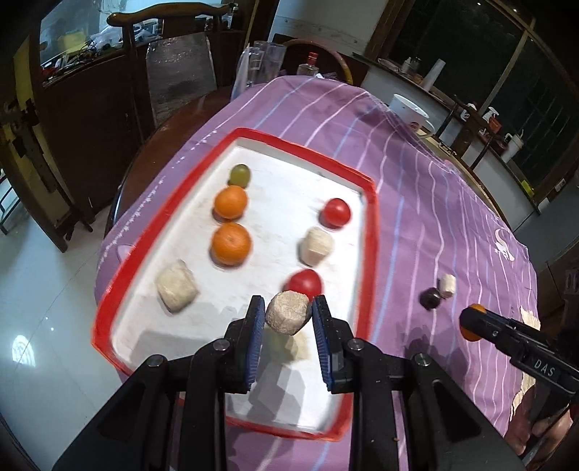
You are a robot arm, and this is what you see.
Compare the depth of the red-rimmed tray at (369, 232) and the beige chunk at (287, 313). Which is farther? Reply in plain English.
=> Probably the red-rimmed tray.
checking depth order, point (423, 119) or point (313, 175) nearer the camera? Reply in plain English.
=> Point (313, 175) sits closer.
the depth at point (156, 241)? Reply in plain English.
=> It's roughly 18.0 cm from the lens.
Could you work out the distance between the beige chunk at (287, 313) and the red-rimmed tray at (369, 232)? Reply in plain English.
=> They're about 16.6 cm apart.
